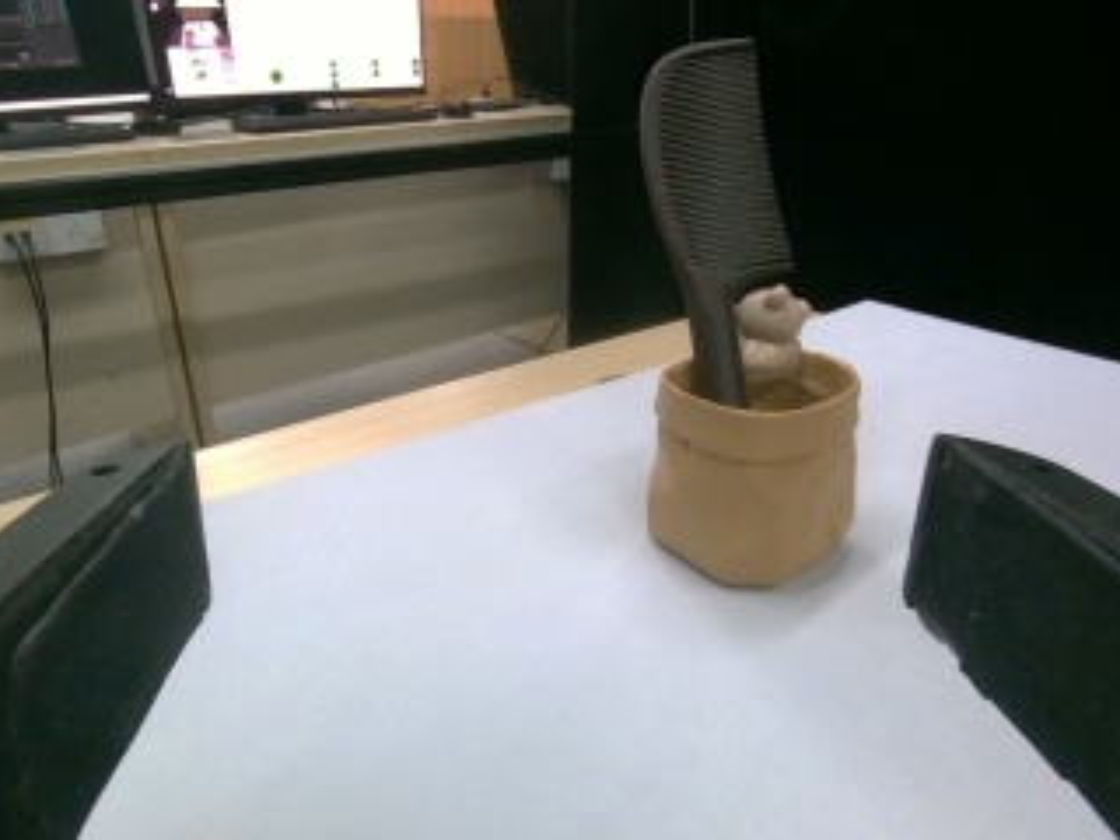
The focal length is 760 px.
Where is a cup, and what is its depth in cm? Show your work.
Position in the image: (754, 463)
Endpoints: (652, 469), (855, 469)
Size in pixels = 855 - 652 = 203 px
True size ≈ 7.8 cm
Depth = focal length * true size / size in pixels = 760 * 7.8 / 203 = 29.2 cm
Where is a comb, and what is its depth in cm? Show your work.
Position in the image: (708, 211)
Endpoints: (661, 234), (778, 213)
Size in pixels = sqrt((778 - 661)^2 + (234 - 213)^2) = 119 px
True size ≈ 5.0 cm
Depth = focal length * true size / size in pixels = 760 * 5.0 / 119 = 31.9 cm
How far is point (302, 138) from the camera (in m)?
1.370
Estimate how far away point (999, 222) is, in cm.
84.5
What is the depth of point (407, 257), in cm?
160.1
